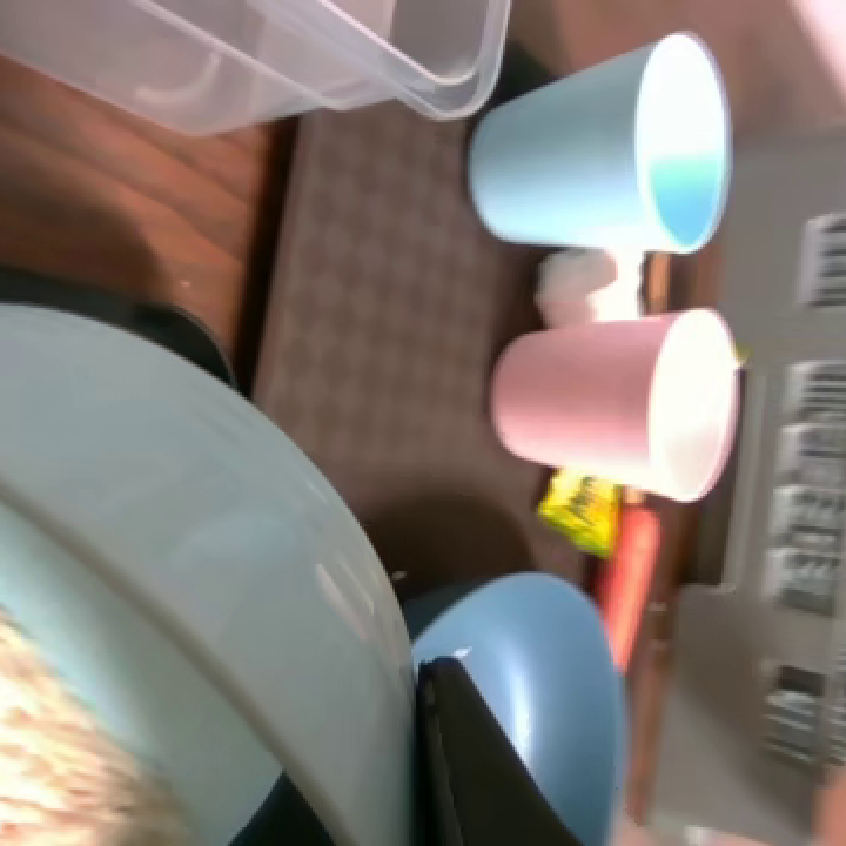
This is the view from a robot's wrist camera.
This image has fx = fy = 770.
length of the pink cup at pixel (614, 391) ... 4.2 inches
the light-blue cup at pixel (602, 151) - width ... 2.6 inches
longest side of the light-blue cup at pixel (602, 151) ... 4.0 inches
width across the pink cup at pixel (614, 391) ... 2.5 inches
